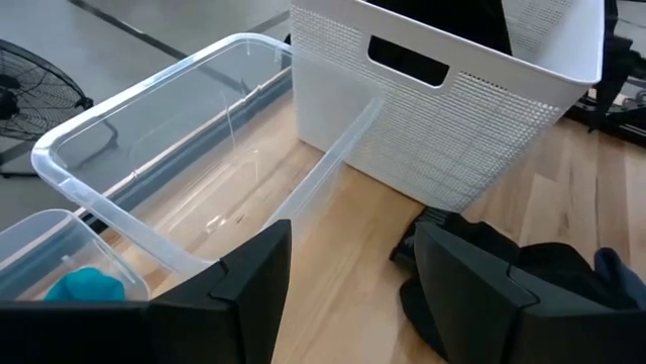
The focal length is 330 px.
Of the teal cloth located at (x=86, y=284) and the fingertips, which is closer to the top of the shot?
The fingertips.
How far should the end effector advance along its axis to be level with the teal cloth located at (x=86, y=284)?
150 mm.
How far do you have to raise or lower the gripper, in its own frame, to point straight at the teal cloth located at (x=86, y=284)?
Down 132 mm.
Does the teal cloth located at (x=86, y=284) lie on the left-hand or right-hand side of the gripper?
Left.
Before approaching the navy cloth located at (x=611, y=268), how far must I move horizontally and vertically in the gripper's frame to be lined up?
Right 294 mm, then down 146 mm.
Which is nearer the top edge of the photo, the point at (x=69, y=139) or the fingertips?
The point at (x=69, y=139).
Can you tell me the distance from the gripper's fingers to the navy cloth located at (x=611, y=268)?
383 mm.
